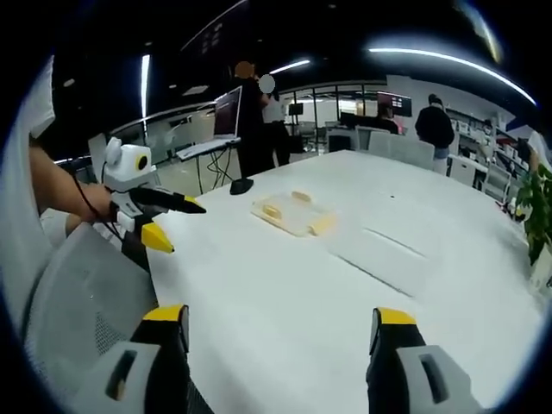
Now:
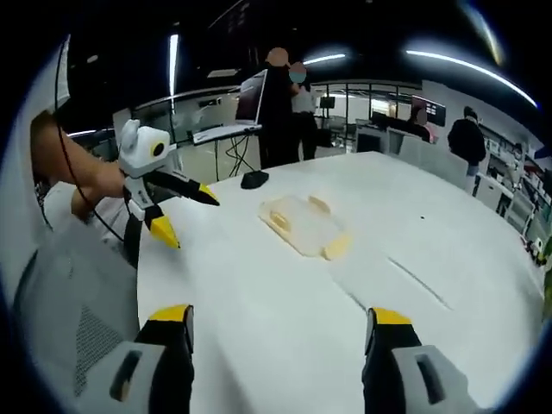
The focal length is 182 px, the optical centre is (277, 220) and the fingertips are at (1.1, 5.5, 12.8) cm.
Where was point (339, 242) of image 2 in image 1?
[323, 222]
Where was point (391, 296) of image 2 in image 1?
[374, 255]
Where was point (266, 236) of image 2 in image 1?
[260, 227]
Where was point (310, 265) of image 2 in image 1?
[302, 242]
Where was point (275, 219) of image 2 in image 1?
[268, 211]
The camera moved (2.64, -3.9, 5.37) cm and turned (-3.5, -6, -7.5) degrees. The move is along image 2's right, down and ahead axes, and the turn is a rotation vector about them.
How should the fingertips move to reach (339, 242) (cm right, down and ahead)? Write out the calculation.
In image 1: (323, 222)
Lens distortion: small
Without the rotation = (323, 222) rotated by (3.5, 6, 7.5) degrees = (344, 218)
Disparity in y = 218 - 242 = -24 px
Pixels from centre = 218 - 220 = -2 px
Depth = (focal length × move down - pixels from centre × move ahead) / disparity = (182 × (-3.9) - (-2) × 5.37) / (-24) = (-709.8 - (-10.74)) / (-24) = -699.06 / (-24) = 29.1 cm
Right of the camera ≈ 10.3 cm
Down from the camera ≈ 3.8 cm
From the fingertips = (right, down, depth) - fingertips = (10.3, 3.8, 29.1) - (1.1, 5.5, 12.8) = (9.2, -1.7, 16.3) cm
Would closing now pinch that exact spot? no
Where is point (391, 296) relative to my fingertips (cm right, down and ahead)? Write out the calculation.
In image 1: (374, 255)
Lens distortion: too large to triangulate
Estimated depth ≈ 19.6 cm
Right of the camera ≈ 15.4 cm
Down from the camera ≈ 10.3 cm
From the fingertips = (right, down, depth) - fingertips = (15.4, 10.3, 19.6) - (1.1, 5.5, 12.8) = (14.3, 4.8, 6.8) cm
Would closing now pinch that exact spot? no
